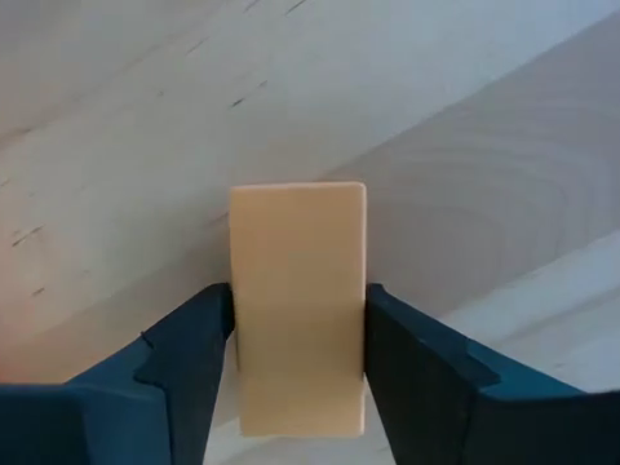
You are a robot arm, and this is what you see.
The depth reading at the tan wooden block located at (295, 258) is 4 inches.
